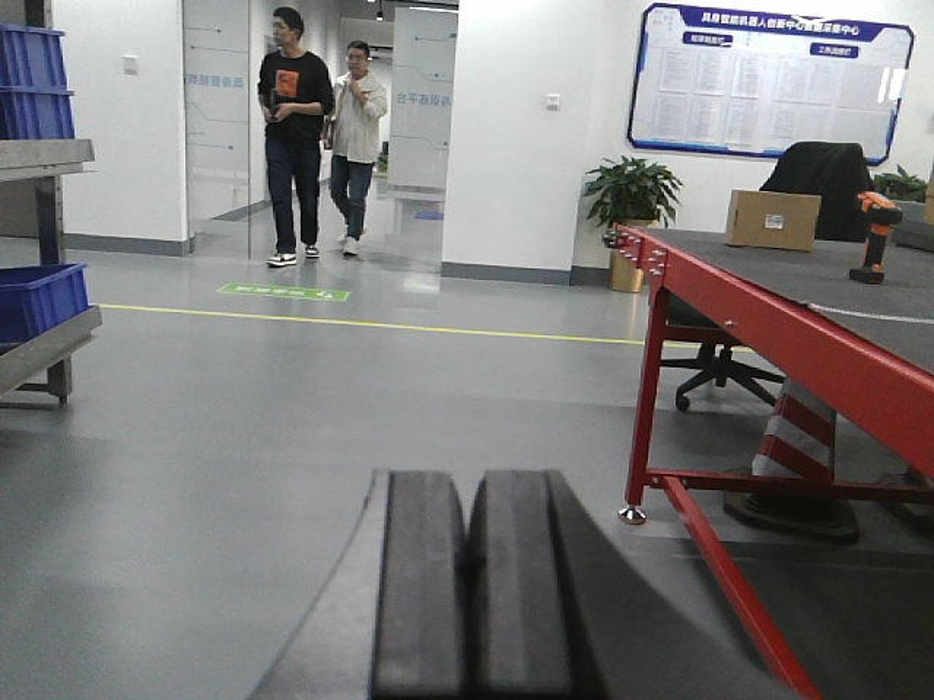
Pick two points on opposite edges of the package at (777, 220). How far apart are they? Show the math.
Real size ~ 23.2 cm
Opposite edges: (729, 216), (815, 224)
Size in pixels = sqrt((815 - 729)**2 + (224 - 216)**2) = 86 px
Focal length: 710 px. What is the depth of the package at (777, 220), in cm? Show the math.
Distance = focal length * real size / size in pixels = 710 * 23.2 / 86 = 191.5 cm
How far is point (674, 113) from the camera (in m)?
4.939
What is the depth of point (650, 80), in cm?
489.3
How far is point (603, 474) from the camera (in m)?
2.210
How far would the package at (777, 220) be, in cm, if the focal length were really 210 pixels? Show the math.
Distance = focal length * real size / size in pixels = 210 * 23.2 / 86 = 56.7 cm
